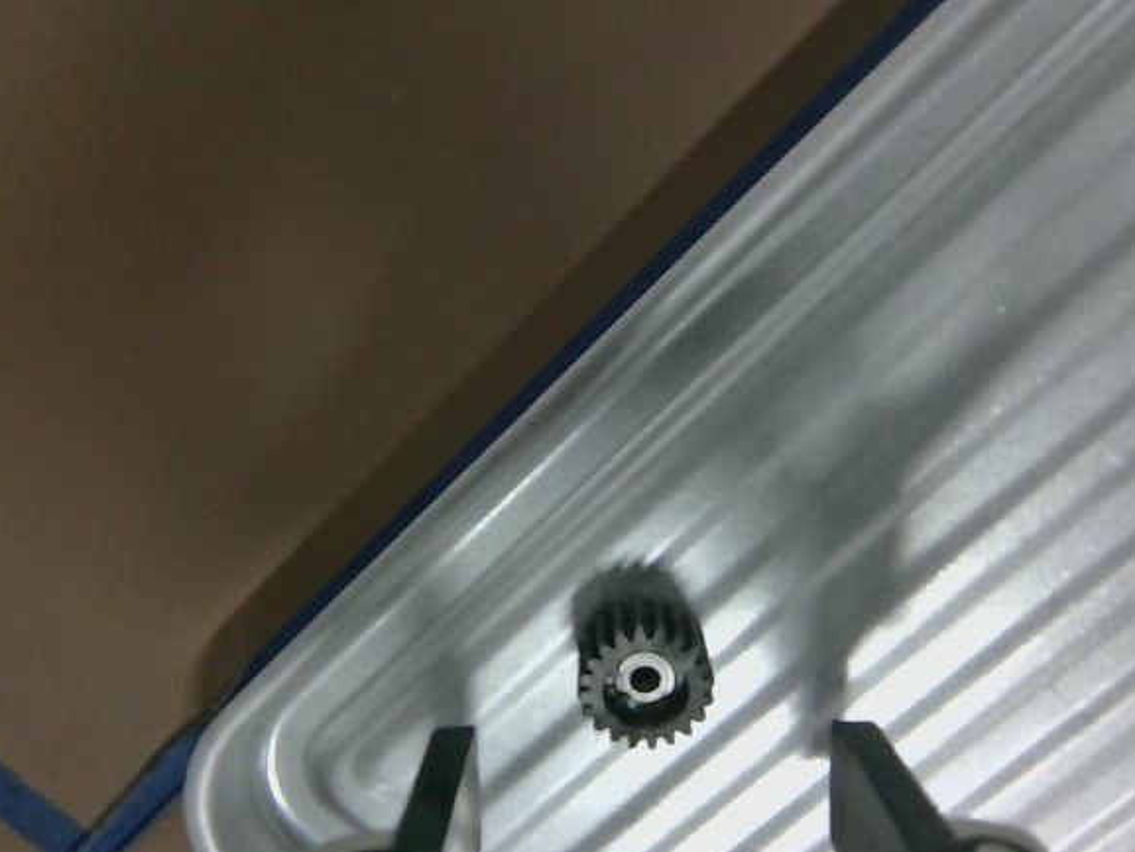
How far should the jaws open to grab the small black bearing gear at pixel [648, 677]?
2.0 centimetres.

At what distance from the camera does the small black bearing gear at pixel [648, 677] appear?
14.9 centimetres.

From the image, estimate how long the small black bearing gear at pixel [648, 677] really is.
2.8 centimetres.

